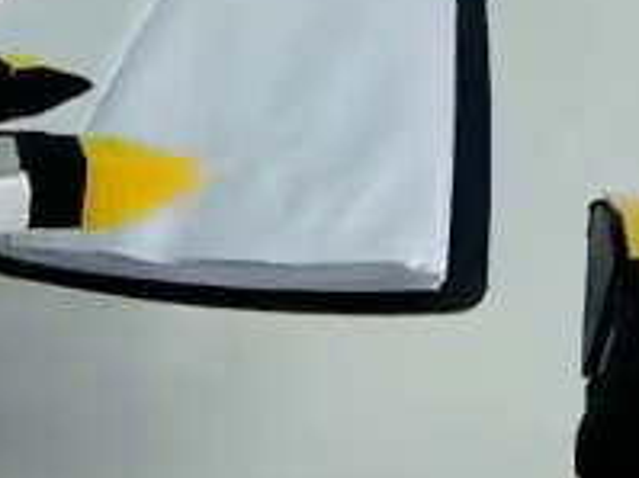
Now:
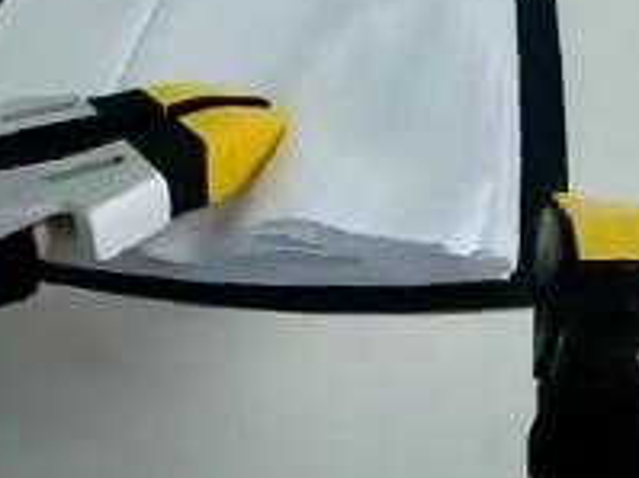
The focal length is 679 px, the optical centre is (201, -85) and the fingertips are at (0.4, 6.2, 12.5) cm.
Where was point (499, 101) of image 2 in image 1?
[437, 157]
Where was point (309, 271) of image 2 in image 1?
[262, 276]
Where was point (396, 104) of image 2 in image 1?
[348, 153]
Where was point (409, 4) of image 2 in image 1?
[363, 74]
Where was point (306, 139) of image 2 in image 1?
[268, 176]
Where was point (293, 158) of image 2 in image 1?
[254, 189]
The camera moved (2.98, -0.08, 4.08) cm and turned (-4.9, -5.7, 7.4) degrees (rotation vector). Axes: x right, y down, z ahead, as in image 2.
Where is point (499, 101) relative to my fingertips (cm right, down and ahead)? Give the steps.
Same point in image 1: (437, 157)
Lens distortion: too large to triangulate
Depth ≈ 20.1 cm
Right of the camera ≈ 9.7 cm
Down from the camera ≈ 6.1 cm
Offset = (right, down, depth) - fingertips = (9.7, 6.1, 20.1) - (0.4, 6.2, 12.5) = (9.3, -0.1, 7.6) cm
If I closed now, would that point be between the fingertips? no
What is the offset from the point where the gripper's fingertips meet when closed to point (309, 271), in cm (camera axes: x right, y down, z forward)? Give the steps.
Same point in image 1: (262, 276)
Lens distortion: too large to triangulate
Depth ≈ 19.3 cm
Right of the camera ≈ 3.5 cm
Down from the camera ≈ 11.3 cm
Offset = (right, down, depth) - fingertips = (3.5, 11.3, 19.3) - (0.4, 6.2, 12.5) = (3.1, 5.1, 6.8) cm
If I closed now, would that point be between the fingertips? no
